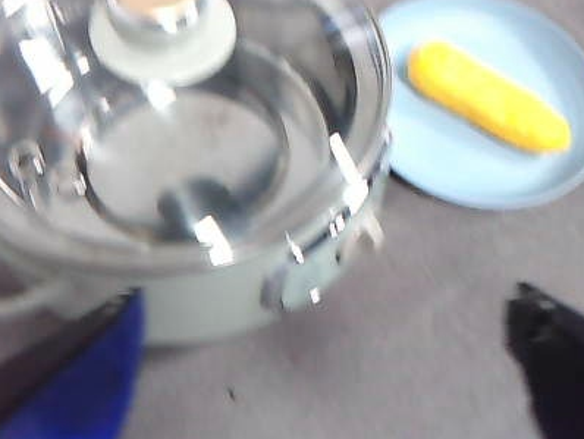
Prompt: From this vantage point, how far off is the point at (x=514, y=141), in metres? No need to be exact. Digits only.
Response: 0.49

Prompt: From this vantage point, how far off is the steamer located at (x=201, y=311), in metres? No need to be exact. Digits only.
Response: 0.35

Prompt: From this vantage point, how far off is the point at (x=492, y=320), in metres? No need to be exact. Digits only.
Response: 0.44

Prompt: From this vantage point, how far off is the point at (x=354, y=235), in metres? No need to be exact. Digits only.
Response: 0.37

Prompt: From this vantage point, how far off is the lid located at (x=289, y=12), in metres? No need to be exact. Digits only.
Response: 0.42

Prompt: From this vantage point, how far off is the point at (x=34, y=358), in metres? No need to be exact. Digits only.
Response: 0.10

